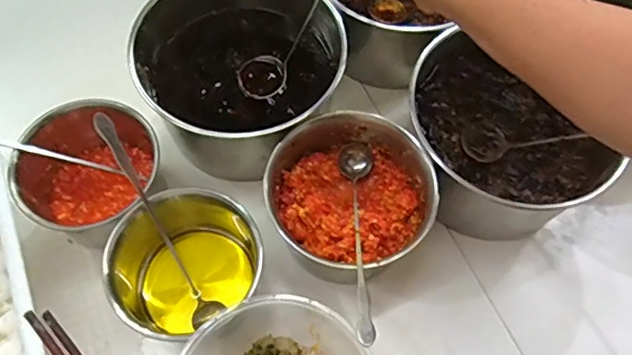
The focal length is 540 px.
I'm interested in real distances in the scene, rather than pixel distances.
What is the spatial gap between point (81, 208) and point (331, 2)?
348mm

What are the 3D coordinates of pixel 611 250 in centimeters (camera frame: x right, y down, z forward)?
(32.9, 8.1, 60.3)

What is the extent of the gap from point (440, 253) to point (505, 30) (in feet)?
0.938

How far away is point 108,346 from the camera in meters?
0.542

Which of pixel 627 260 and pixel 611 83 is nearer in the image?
pixel 611 83

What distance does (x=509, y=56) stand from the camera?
381mm

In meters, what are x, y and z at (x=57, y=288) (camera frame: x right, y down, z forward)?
(-0.266, 0.115, 0.558)

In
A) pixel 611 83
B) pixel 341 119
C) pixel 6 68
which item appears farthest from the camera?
pixel 6 68

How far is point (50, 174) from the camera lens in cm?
59.3

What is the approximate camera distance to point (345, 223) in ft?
1.816

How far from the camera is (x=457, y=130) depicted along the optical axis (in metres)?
0.608

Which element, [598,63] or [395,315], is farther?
[395,315]

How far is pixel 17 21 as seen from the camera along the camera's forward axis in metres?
0.708

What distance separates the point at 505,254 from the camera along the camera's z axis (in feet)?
1.984

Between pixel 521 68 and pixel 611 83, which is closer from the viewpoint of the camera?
pixel 611 83

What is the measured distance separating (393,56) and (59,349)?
48.1cm

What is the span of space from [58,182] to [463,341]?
18.25 inches

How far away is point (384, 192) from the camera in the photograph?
0.572 metres

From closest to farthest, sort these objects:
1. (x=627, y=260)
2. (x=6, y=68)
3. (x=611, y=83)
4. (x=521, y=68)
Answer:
1. (x=611, y=83)
2. (x=521, y=68)
3. (x=627, y=260)
4. (x=6, y=68)

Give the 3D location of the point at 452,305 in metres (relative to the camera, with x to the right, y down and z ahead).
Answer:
(0.144, 0.135, 0.572)

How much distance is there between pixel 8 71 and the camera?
715 mm

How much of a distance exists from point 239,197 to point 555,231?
0.358 meters

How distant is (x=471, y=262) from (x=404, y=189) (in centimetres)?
11.8
